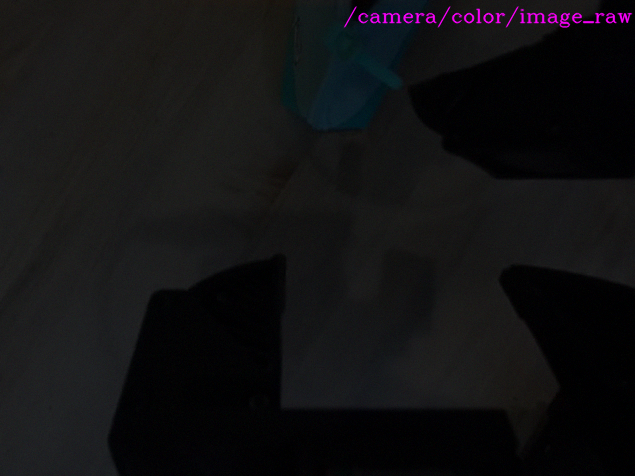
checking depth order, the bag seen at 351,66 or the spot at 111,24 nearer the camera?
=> The bag seen at 351,66
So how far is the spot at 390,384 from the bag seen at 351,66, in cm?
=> ~24.8 cm
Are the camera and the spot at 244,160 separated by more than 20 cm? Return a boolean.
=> True
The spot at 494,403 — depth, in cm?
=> ~40.8 cm
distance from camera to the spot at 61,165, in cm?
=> ~37.6 cm
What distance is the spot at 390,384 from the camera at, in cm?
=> ~39.7 cm
